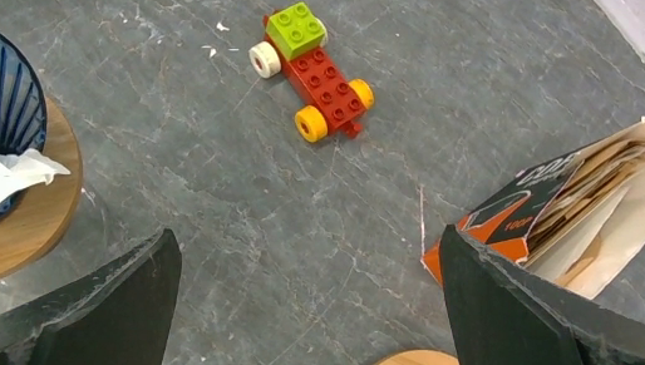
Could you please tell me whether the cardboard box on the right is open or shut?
The box is open.

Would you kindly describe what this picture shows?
A gripper is held over a grey marbled surface with a red toy car carrying a green brick, a black and orange box holding brown paper items, and a dark blue ribbed object with a white tissue on a round wooden board.

In this photo, does the spot at column 165, row 69 lie less than 0.3 meters from the point the shot was taken from? Answer yes or no.
no

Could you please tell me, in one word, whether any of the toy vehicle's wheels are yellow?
Yes

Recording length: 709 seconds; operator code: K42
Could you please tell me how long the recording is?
The recording is 709 seconds long.

